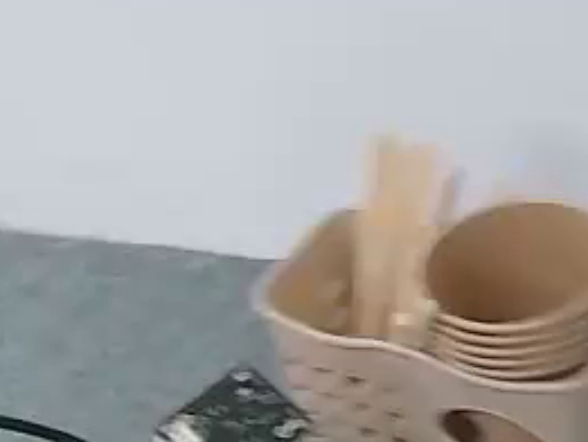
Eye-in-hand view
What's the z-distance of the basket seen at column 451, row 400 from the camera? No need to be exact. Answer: approximately 38 cm
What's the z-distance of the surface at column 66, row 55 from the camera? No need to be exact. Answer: approximately 67 cm
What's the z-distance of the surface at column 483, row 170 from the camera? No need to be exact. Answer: approximately 59 cm
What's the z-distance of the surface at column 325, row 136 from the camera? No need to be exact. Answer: approximately 63 cm
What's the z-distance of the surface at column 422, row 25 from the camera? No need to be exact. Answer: approximately 55 cm
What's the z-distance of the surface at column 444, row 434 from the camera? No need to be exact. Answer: approximately 40 cm
